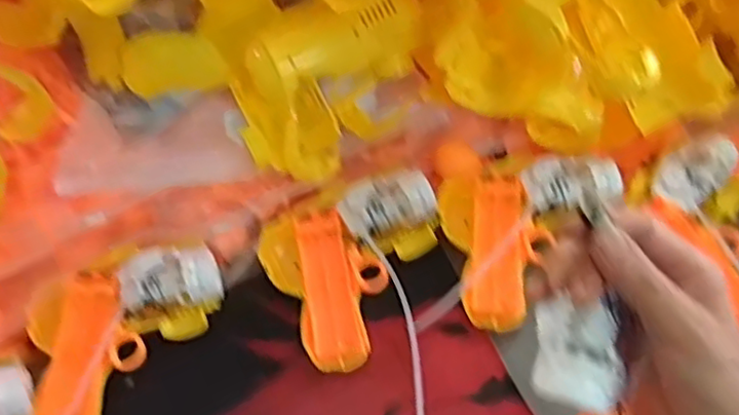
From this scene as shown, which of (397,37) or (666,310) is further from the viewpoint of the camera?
(397,37)

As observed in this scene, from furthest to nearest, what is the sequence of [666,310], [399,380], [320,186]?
[320,186] → [399,380] → [666,310]

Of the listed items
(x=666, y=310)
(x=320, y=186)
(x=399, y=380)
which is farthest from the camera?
(x=320, y=186)

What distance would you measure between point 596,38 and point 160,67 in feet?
1.045

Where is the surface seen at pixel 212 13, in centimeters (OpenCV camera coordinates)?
(-11.4, -14.1, 48.7)

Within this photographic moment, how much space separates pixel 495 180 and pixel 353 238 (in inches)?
4.62

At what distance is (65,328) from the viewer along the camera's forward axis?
47.0 centimetres

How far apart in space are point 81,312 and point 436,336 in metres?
0.253

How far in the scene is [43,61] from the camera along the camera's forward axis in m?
0.484

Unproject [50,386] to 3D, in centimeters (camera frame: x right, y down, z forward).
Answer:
(-21.7, 12.2, 45.5)

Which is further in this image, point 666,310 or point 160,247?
point 160,247

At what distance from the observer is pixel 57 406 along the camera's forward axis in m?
0.448

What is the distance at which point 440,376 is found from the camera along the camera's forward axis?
0.466 m

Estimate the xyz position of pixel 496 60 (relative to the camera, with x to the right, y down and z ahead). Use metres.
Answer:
(0.095, -0.110, 0.499)

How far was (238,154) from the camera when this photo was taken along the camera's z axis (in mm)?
506

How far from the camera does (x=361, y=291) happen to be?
0.483 metres

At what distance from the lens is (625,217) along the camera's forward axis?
1.004 feet

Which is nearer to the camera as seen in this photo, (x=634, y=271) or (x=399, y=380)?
(x=634, y=271)

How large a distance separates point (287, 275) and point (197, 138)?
12.2 centimetres

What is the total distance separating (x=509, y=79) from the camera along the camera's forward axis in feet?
1.633

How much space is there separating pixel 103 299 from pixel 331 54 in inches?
9.41

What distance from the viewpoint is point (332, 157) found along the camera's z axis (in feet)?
1.677

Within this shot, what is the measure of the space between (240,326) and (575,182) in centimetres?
27.1
